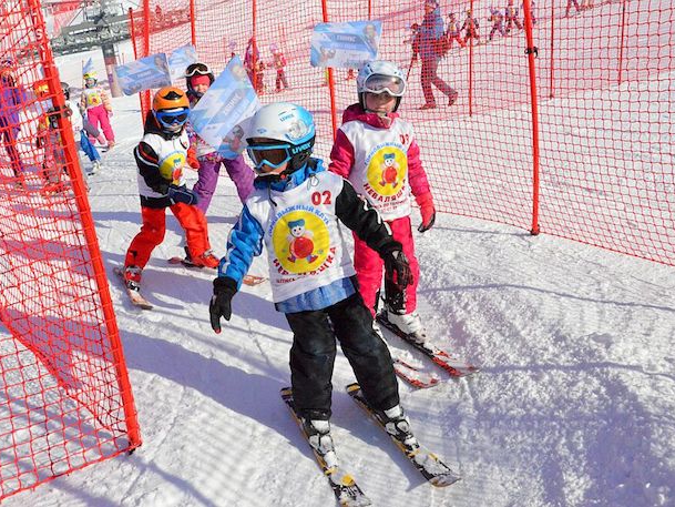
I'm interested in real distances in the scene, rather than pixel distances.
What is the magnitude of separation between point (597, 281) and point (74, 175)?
391cm

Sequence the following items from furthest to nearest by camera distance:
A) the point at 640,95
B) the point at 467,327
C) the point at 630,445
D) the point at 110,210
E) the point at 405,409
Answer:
the point at 640,95, the point at 110,210, the point at 467,327, the point at 405,409, the point at 630,445

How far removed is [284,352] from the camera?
4585mm

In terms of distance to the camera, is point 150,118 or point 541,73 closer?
point 150,118

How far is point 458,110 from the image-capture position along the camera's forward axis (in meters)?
11.9

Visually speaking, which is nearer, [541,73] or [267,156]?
[267,156]

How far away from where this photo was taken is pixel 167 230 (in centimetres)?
740

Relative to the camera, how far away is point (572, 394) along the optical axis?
3.47 metres

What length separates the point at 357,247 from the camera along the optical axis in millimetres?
4202

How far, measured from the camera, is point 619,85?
10405 millimetres

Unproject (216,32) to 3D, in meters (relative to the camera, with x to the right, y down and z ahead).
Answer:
(-4.56, -8.33, 22.47)

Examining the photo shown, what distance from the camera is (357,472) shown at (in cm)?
336

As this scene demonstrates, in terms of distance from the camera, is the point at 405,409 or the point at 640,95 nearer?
the point at 405,409

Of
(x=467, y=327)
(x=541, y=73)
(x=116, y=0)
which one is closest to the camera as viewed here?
(x=467, y=327)

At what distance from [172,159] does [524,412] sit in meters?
3.59

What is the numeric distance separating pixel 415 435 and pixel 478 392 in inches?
20.9

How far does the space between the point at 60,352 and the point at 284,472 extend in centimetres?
236

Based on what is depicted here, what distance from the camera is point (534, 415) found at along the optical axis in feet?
11.3

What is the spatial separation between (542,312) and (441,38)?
900 centimetres

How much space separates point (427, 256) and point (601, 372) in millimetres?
2414

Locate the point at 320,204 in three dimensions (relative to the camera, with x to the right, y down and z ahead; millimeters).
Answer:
(-89, -261, 3178)

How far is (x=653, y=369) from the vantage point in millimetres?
3482

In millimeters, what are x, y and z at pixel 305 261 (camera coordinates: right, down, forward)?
(-175, 42, 3234)
